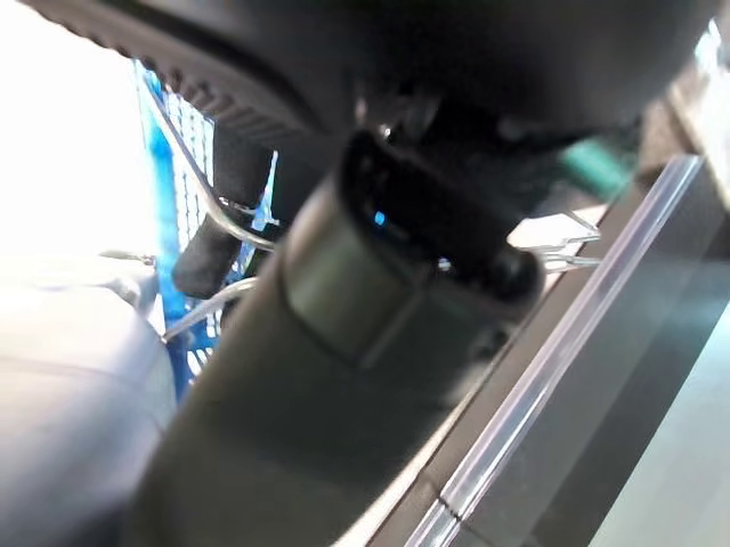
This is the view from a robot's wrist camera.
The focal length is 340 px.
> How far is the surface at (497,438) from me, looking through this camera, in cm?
57.6 cm
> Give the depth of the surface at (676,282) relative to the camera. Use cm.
66.3 cm
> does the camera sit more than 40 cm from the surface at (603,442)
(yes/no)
yes
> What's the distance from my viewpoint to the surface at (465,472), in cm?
57.5 cm
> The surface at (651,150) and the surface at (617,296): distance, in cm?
35.8 cm
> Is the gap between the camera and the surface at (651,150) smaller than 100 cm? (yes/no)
yes
